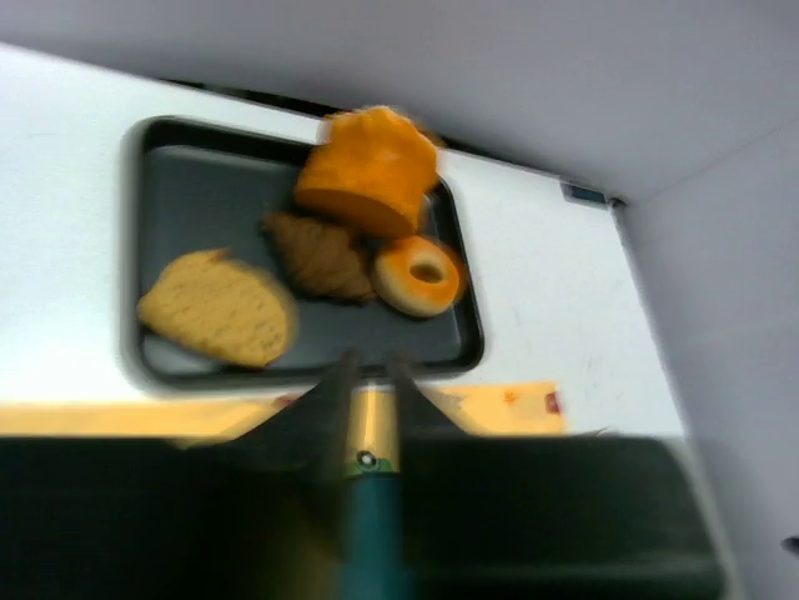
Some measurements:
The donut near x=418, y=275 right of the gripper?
Yes.
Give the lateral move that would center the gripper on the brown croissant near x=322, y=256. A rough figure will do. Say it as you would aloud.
Fifty-five millimetres to the left.
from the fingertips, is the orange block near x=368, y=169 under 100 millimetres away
No.
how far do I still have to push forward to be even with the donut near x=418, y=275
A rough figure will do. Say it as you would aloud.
Two hundred fifty-eight millimetres.
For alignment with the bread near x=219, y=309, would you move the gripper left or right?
Left.
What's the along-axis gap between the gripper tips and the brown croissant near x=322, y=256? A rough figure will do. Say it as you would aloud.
Two hundred twenty millimetres.
